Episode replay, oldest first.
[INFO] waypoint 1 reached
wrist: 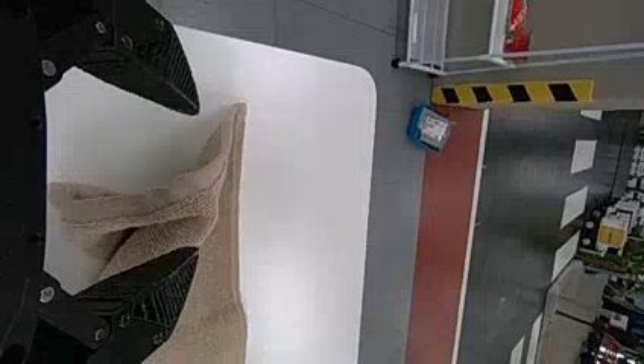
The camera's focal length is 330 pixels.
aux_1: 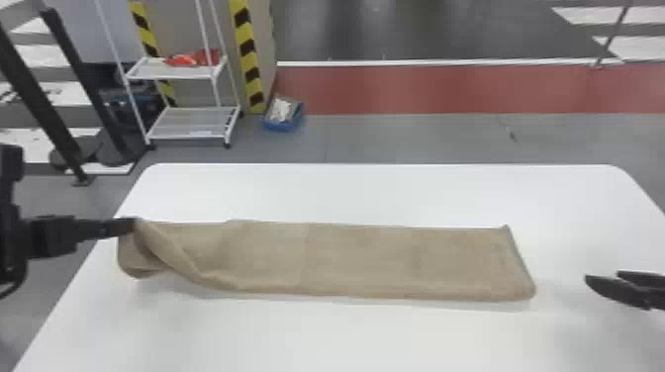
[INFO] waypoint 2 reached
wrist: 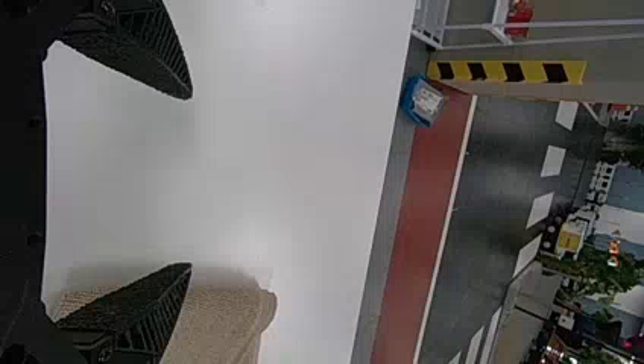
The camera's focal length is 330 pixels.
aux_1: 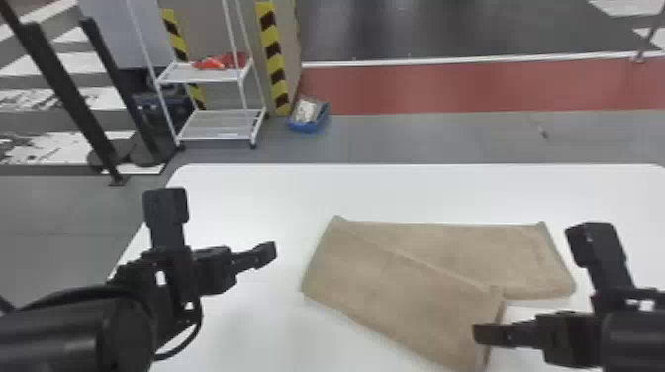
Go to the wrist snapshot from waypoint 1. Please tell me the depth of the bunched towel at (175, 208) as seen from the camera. ~0.24 m
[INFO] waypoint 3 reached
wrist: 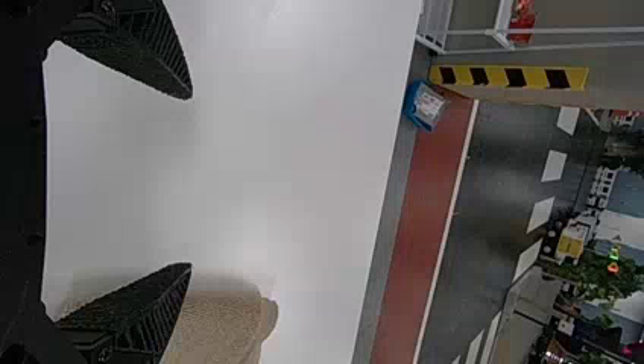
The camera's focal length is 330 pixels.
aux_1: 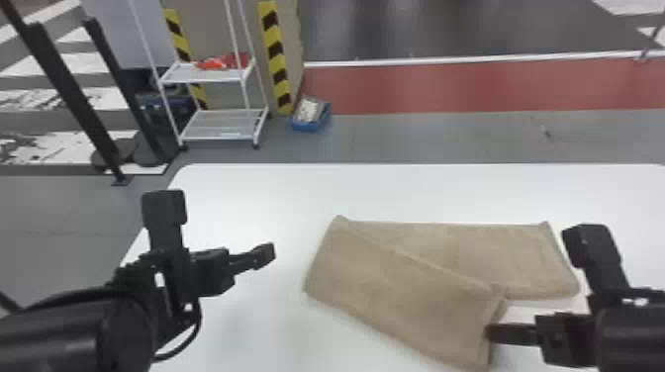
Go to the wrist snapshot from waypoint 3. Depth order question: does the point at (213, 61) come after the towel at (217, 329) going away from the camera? no
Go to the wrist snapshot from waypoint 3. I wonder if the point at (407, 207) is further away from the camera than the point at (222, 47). yes
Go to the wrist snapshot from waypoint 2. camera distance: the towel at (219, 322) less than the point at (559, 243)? yes
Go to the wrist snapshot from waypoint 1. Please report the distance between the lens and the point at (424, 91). ~2.00 m
